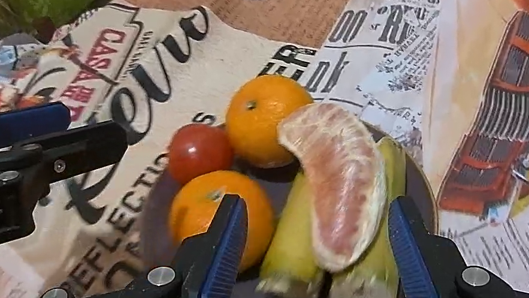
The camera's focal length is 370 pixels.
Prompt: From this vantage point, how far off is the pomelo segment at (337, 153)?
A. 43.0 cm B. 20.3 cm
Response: B. 20.3 cm

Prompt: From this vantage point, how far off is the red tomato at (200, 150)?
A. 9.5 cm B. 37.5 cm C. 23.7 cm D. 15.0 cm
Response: C. 23.7 cm

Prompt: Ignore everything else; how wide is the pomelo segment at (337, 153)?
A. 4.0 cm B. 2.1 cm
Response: A. 4.0 cm

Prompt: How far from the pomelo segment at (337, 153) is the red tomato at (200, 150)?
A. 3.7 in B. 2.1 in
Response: A. 3.7 in

